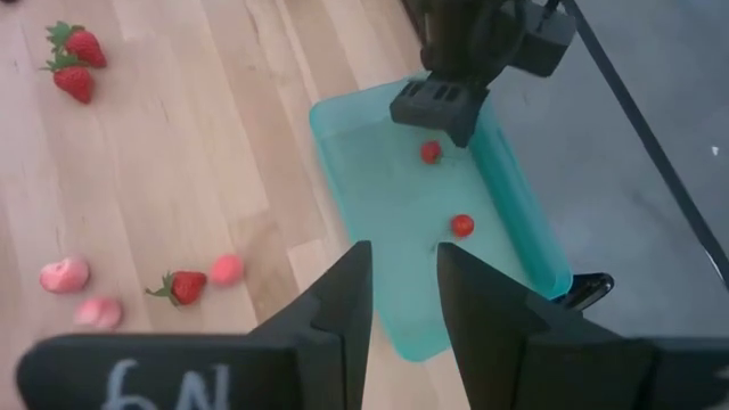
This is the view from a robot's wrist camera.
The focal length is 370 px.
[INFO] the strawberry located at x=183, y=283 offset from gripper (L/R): 17.6 centimeters left.
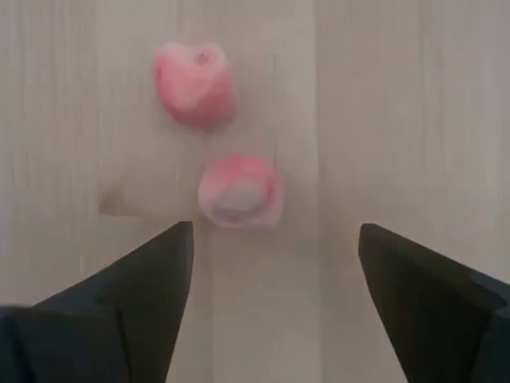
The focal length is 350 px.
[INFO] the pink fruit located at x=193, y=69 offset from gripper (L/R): 2.7 centimeters left.
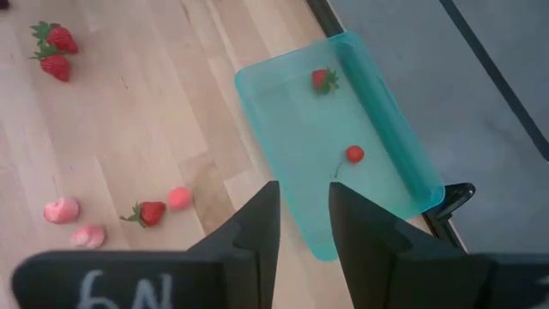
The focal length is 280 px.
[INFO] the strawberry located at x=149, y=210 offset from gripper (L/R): 16.3 centimeters left.
